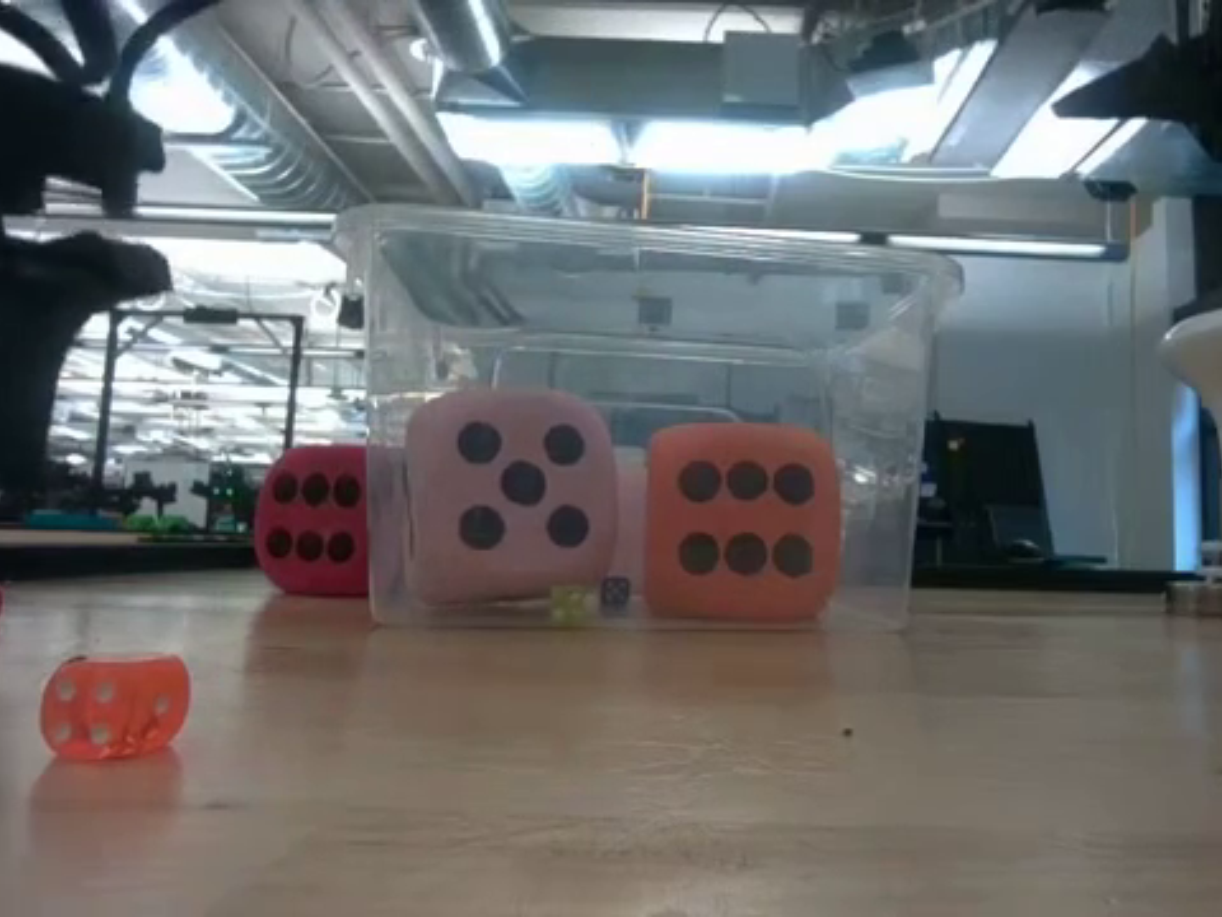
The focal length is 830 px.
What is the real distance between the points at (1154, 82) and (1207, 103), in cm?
2.9
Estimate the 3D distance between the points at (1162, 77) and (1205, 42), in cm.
2.7
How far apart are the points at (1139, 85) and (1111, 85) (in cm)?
1.4
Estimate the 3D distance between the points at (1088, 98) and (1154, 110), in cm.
3.4
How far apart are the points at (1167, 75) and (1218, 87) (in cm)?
3.0
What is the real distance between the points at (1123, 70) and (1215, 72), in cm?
4.4
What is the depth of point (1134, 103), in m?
0.432
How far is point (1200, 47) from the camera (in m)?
0.438
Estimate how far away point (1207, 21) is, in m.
0.420
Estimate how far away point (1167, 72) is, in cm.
43.6
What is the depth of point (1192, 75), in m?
0.430
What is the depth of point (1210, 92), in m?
0.419
